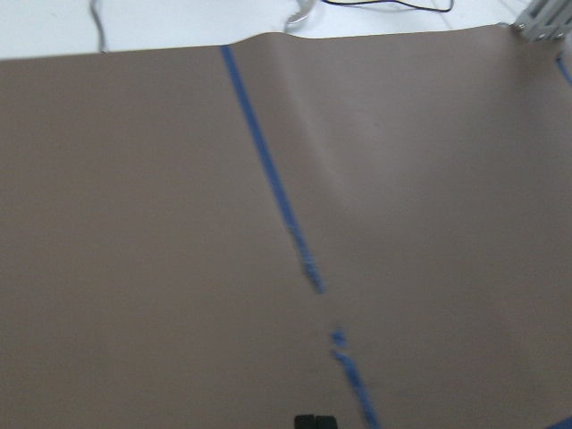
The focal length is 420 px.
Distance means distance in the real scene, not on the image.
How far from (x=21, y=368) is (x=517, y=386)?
0.352m

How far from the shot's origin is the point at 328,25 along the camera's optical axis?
614 mm

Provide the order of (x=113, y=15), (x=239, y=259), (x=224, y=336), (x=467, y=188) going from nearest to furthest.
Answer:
(x=224, y=336)
(x=239, y=259)
(x=467, y=188)
(x=113, y=15)

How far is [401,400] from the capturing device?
0.297m

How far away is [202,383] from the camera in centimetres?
27.9

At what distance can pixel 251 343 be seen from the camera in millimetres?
296

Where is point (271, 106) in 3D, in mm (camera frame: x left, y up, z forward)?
(14, 104, 393)

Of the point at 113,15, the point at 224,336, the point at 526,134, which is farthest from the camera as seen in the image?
the point at 113,15

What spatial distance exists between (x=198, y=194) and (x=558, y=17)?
0.466 m

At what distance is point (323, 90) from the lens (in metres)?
0.414

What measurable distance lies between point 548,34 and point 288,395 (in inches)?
20.34

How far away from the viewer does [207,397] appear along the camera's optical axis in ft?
0.907

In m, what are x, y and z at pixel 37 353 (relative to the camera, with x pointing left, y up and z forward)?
(0.162, -0.089, 0.270)

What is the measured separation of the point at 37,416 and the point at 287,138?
0.914 ft

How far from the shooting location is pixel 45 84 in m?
0.357

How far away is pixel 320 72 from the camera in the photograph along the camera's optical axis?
423 mm

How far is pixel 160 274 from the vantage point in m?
0.306

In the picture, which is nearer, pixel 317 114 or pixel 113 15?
pixel 317 114

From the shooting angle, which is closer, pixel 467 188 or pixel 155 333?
pixel 155 333

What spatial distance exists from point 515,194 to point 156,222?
0.331m

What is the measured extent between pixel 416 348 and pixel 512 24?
43.6 cm

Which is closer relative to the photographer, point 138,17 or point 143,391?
point 143,391

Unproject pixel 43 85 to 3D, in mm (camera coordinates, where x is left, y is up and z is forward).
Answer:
(209, 113, 357)
